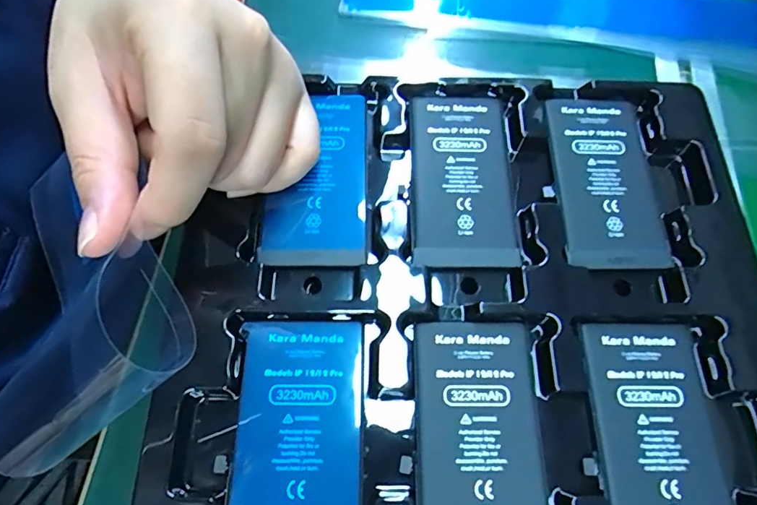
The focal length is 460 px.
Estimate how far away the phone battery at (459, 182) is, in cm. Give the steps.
Edge pixels: (463, 97), (466, 268)
Real size ≈ 7.3 cm
Apparent size = √((466 - 463)² + (268 - 97)²) = 171 px
Distance = focal length · real size / apparent size = 460 · 7.3 / 171 = 19.6 cm
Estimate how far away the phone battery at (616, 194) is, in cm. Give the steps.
Edge pixels: (594, 100), (622, 269)
Real size ≈ 7.4 cm
Apparent size = √((622 - 594)² + (269 - 100)²) = 171 px
Distance = focal length · real size / apparent size = 460 · 7.4 / 171 = 19.9 cm
